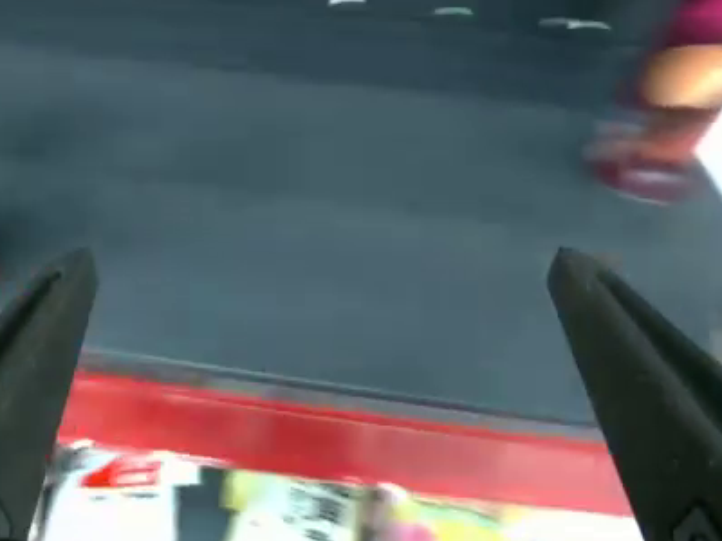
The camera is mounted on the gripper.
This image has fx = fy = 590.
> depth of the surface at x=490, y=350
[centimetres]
About 30.1 cm.
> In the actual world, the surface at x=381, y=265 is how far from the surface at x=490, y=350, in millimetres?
That's roughly 73 mm.
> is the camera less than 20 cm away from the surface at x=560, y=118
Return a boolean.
false
